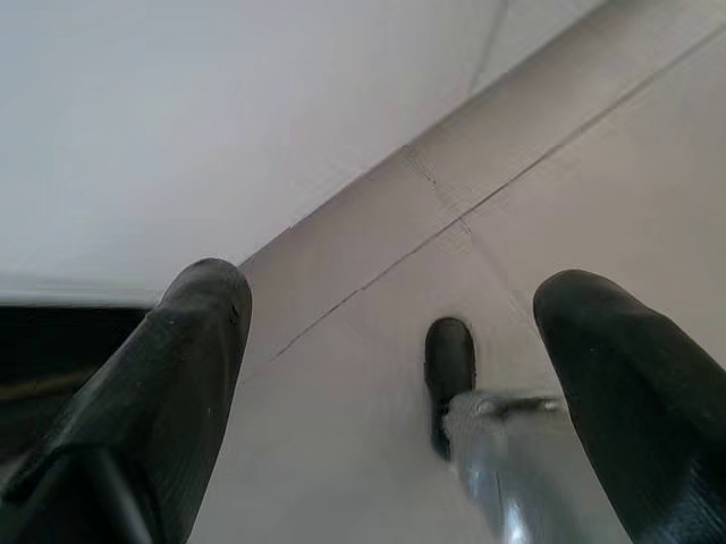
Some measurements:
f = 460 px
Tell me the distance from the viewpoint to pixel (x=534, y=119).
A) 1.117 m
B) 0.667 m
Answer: B
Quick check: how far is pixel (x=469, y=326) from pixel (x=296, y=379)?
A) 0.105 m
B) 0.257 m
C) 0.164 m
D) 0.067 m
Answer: B
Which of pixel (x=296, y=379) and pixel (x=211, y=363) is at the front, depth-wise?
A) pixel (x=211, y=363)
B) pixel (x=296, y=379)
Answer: A
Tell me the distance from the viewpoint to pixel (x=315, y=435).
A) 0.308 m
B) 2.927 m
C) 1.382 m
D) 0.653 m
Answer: D
